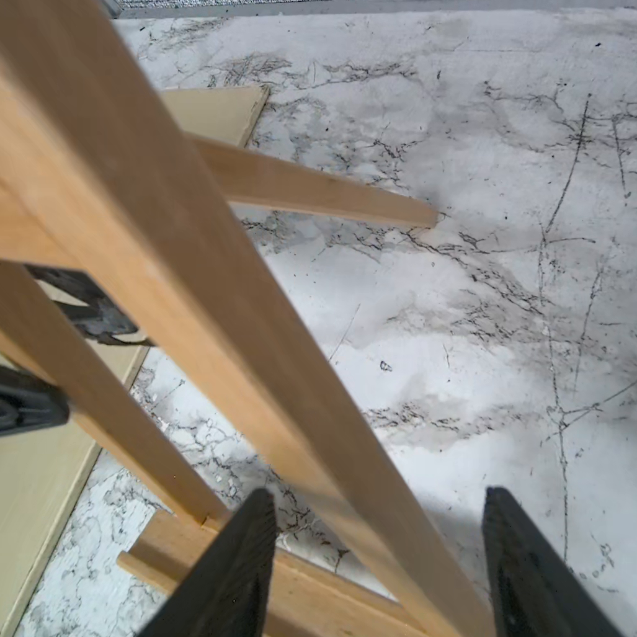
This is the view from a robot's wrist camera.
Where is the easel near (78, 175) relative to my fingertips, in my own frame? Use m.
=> Left: 0.036 meters, up: 0.076 meters, back: 0.014 meters
